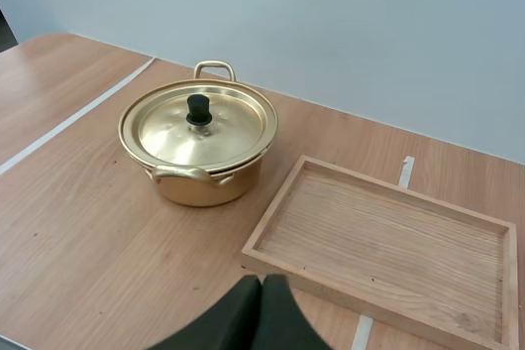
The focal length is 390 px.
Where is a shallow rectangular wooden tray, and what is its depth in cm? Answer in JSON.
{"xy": [384, 245], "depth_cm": 41.0}
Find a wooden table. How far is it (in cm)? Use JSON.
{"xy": [88, 234], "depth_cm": 39.5}
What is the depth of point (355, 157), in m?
0.518
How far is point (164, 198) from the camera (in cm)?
43.7
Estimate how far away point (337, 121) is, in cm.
57.0
